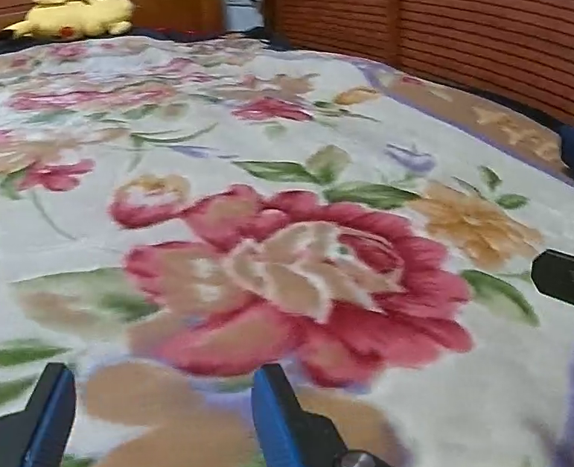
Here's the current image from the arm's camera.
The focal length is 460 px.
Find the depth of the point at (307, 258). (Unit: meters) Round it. 0.36 meters.
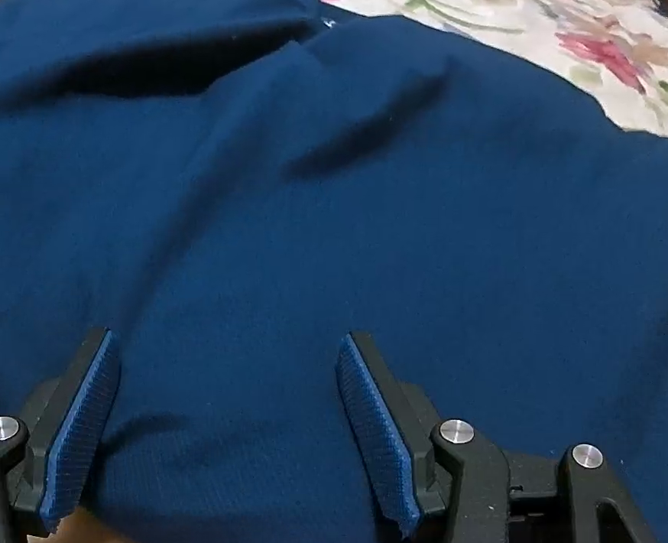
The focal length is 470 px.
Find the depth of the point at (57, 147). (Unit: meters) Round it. 0.16 meters.
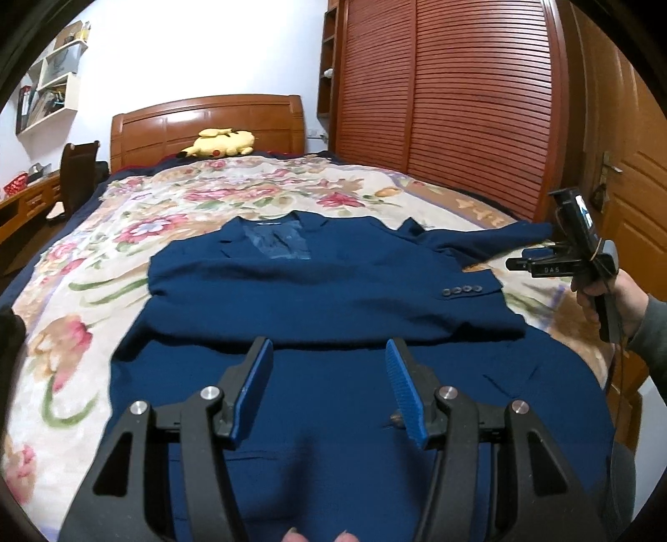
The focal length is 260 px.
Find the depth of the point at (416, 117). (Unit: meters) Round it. 0.97 meters.
